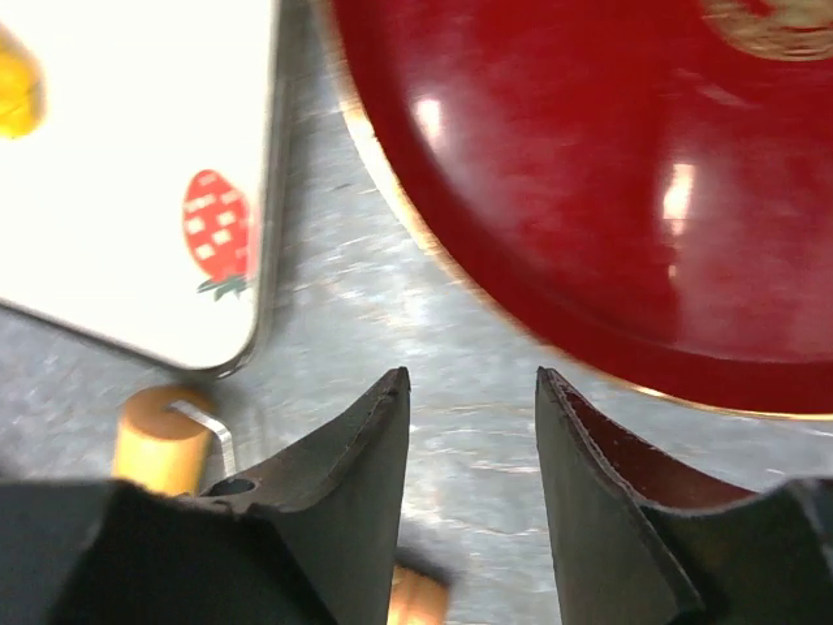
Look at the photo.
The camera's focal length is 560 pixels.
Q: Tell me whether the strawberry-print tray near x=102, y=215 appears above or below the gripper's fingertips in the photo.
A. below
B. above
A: B
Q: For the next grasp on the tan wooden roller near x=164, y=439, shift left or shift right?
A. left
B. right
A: A
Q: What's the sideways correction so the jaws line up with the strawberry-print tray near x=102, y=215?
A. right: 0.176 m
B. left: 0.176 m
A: B
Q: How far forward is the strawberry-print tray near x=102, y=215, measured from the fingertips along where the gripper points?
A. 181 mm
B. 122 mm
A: B
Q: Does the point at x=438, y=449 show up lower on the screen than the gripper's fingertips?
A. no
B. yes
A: B
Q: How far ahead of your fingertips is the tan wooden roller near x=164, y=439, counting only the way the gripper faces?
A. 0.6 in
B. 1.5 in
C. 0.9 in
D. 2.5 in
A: B
